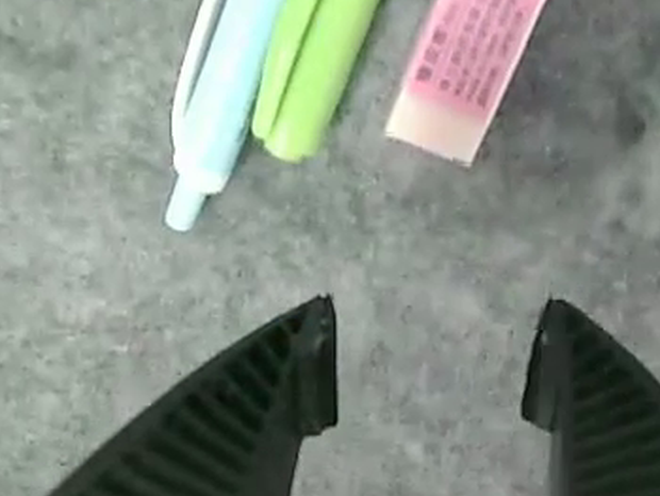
- Would the surface at column 404, row 274 be farther from the viewpoint than the surface at column 634, row 455?
A. Yes
B. No
- A. Yes
- Let me know the depth of the light blue pen at column 251, row 25.
A. 143 mm
B. 69 mm
- A. 143 mm
- Estimate how far from the lens the surface at column 447, row 212 is.
A. 76 mm
B. 665 mm
C. 323 mm
D. 156 mm
- D. 156 mm
- Is the surface at column 21, row 278 nearer to the point the photo was taken from than the surface at column 627, row 83?
A. No
B. Yes
- A. No
- How far off is the surface at column 221, row 176 from whoever took this picture?
A. 108 mm
B. 156 mm
- B. 156 mm
